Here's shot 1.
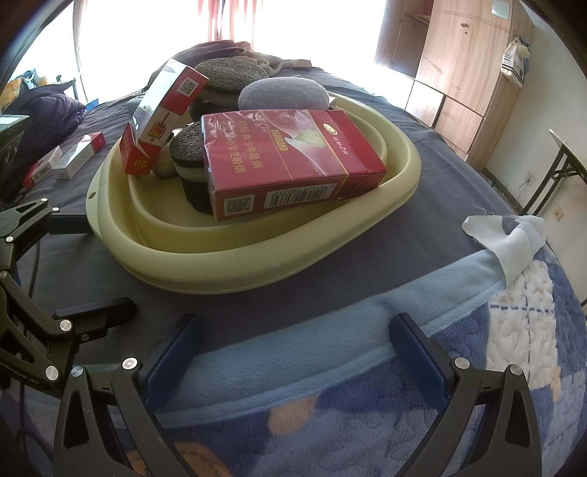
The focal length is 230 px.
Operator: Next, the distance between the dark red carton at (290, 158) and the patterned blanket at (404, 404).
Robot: 0.178 m
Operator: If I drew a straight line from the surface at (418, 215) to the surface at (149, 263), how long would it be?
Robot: 0.249 m
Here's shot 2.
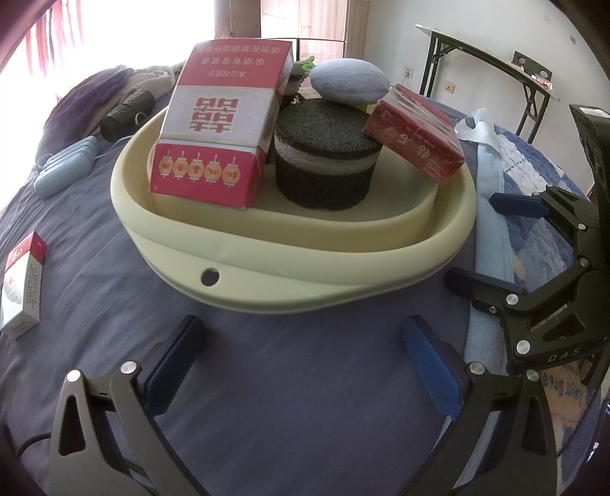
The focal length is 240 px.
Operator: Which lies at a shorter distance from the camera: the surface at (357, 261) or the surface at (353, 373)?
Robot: the surface at (357, 261)
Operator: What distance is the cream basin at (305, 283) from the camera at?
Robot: 0.075 m
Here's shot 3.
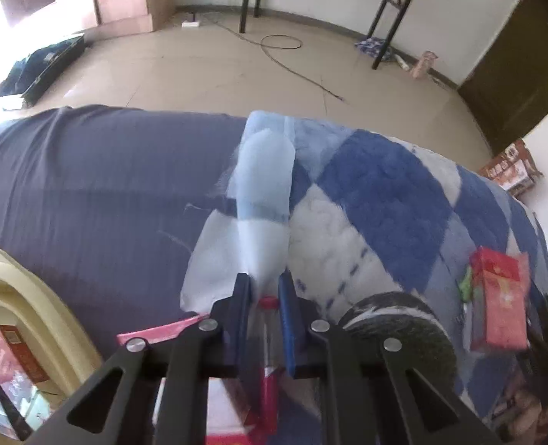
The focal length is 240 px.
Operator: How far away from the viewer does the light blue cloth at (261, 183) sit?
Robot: 0.148 m
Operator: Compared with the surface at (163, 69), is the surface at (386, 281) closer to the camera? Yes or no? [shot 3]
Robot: yes
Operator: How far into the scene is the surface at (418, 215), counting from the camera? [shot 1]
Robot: 0.223 m
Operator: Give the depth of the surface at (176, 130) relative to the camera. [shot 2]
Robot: 0.087 m
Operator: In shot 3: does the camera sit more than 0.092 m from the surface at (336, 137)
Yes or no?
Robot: yes
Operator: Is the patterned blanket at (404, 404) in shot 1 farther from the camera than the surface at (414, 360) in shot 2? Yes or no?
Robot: yes
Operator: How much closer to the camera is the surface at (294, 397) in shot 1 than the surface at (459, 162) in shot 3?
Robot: 0.925 m
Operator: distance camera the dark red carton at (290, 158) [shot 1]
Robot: 0.130 m
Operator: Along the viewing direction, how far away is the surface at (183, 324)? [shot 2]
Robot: 0.090 m
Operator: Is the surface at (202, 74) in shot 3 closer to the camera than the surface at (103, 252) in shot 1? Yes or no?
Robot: no
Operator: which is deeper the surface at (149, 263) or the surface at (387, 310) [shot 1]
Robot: the surface at (387, 310)
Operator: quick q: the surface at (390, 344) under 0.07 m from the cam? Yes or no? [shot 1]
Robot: no
